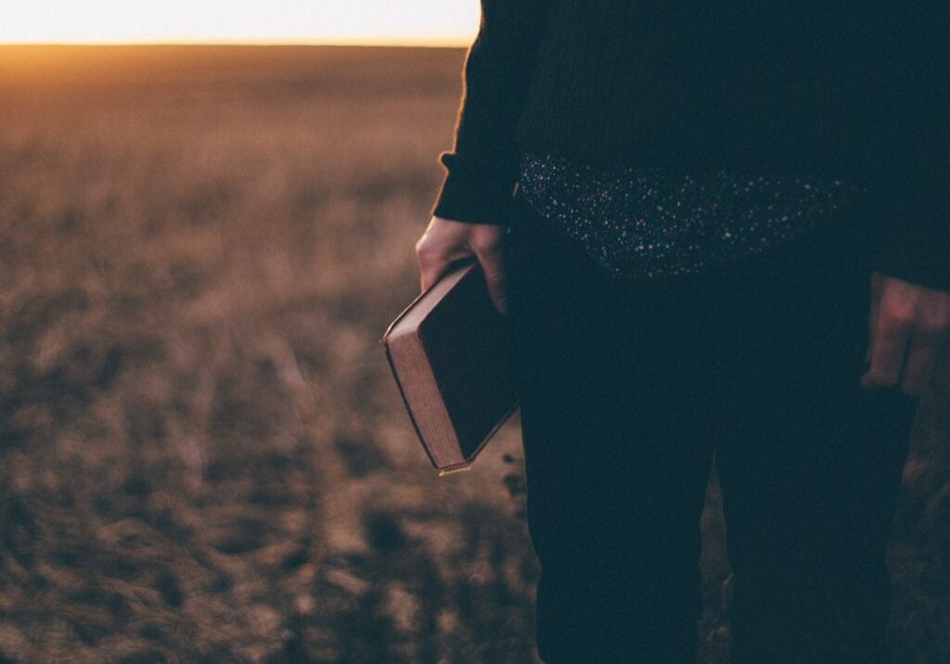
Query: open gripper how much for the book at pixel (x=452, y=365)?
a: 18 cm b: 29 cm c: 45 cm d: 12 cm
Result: d: 12 cm
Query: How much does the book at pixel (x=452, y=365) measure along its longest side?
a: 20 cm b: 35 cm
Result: a: 20 cm
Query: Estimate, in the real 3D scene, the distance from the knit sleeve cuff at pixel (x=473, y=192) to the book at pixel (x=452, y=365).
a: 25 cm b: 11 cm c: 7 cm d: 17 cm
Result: d: 17 cm
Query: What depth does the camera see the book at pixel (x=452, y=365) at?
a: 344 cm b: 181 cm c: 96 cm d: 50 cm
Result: c: 96 cm
